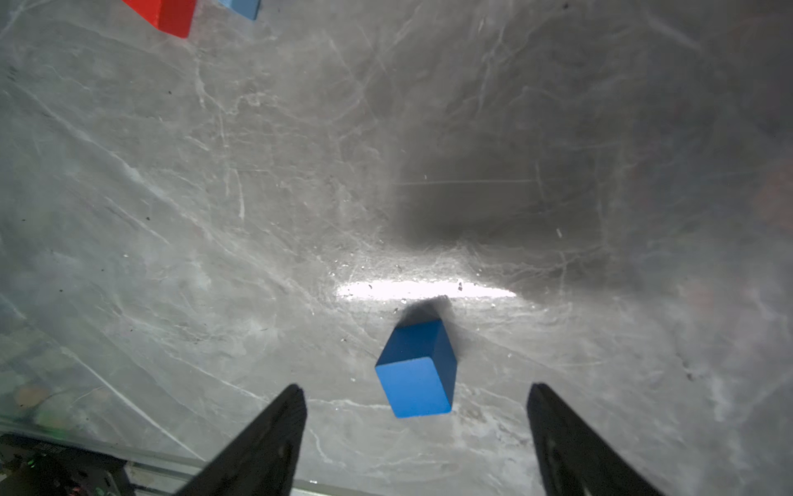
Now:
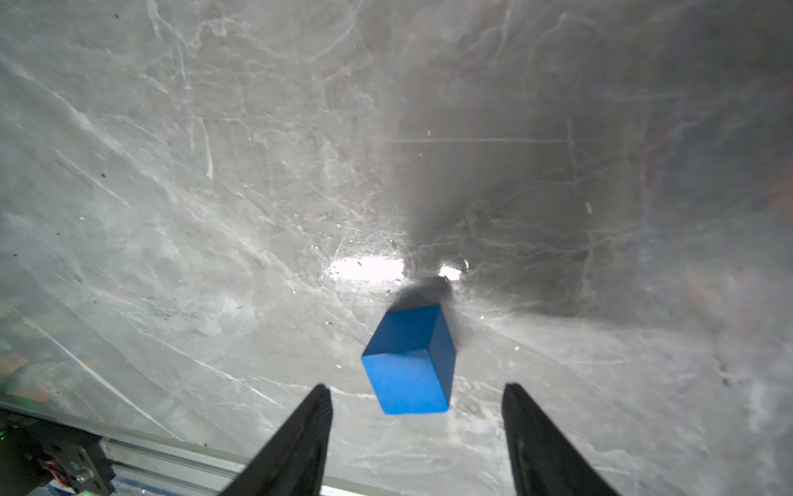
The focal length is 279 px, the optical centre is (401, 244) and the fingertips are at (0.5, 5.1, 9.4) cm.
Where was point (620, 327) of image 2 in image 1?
[595, 332]
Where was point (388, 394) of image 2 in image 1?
[398, 401]
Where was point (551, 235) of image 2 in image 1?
[530, 256]
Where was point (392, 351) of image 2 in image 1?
[400, 360]
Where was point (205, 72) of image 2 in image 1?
[240, 134]
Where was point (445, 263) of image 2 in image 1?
[444, 283]
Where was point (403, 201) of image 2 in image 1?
[406, 232]
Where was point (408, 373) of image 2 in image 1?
[415, 381]
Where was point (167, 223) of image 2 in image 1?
[201, 258]
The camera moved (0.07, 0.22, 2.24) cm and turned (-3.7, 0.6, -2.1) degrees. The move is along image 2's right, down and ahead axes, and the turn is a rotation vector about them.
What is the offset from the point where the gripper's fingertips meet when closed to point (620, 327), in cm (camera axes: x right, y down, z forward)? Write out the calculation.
In image 1: (595, 332)
Lens distortion: small
With the camera's turn undone = (595, 332) rotated by (3.7, -0.6, 2.1) degrees = (584, 319)
Parallax in x = 584 - 620 = -36 px
Pixels from centre = 584 - 401 = 183 px
Depth = (focal length × move right - pixels from centre × move ahead) / parallax = (279 × 0.07 - 183 × 2.24) / (-36) = (19.53 - 409.92) / (-36) = -390.39 / (-36) = 10.8 cm
Right of the camera ≈ 8.5 cm
Down from the camera ≈ 3.0 cm
Offset = (right, down, depth) - fingertips = (8.5, 3.0, 10.8) - (0.5, 5.1, 9.4) = (8.0, -2.1, 1.4) cm
Between the fingers? no
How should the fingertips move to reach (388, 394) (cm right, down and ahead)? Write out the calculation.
In image 1: (398, 401)
Lens distortion: small, but non-square pixels can throw off triangulation
Depth by eye ≈ 11.5 cm
Right of the camera ≈ -0.6 cm
Down from the camera ≈ 5.8 cm
Offset = (right, down, depth) - fingertips = (-0.6, 5.8, 11.5) - (0.5, 5.1, 9.4) = (-1.1, 0.7, 2.1) cm
Between the fingers? no
